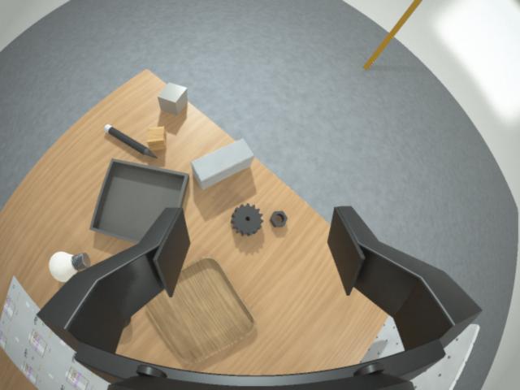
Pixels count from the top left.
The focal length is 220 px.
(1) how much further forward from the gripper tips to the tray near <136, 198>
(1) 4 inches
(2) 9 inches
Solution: 2
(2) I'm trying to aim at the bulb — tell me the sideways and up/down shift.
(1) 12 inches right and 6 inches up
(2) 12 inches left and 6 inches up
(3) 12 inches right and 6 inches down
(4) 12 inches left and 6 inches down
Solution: 4
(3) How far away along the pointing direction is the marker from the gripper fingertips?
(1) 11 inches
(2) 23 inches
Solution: 1
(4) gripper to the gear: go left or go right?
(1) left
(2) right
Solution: 1
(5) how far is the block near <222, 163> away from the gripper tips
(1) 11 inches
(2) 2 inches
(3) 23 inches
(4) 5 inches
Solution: 1
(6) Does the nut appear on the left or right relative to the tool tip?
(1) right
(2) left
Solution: 1
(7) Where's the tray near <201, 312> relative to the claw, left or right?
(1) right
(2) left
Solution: 2
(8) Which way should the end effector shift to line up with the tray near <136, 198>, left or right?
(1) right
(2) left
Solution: 2
